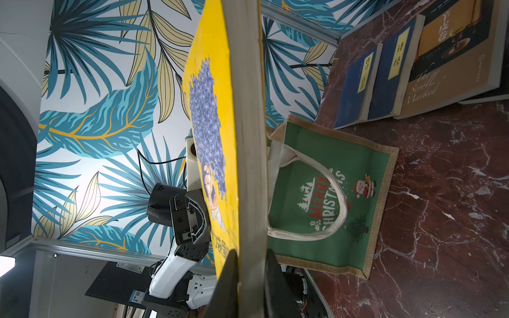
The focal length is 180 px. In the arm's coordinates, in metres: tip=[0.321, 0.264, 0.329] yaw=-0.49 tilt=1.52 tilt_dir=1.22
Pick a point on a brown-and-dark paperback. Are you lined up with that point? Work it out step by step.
Brown-and-dark paperback: pixel (452, 55)
Spot straight below the gripper: right of the picture
Offset right in the picture ~ 0.166 m (measured parallel to the ground, though from here the point appears left of the landing spot)
Offset up in the picture ~ 0.270 m
Picture right, in the arm's axes = (cos(yaw), sin(yaw)) = (cos(-0.49), sin(-0.49)) = (0.882, -0.471)
Picture up, in the arm's axes = (-sin(yaw), cos(yaw)) = (0.471, 0.882)
Move = offset right * picture right + offset up * picture up = 0.166 * (0.882, -0.471) + 0.270 * (0.471, 0.882) = (0.274, 0.160) m
Goal = tip + move = (0.321, 0.264) + (0.274, 0.160) = (0.595, 0.424) m
Distance to move = sqrt(0.274**2 + 0.160**2) = 0.317 m
Lined up (within 0.02 m)? 0.317 >= 0.02, so no
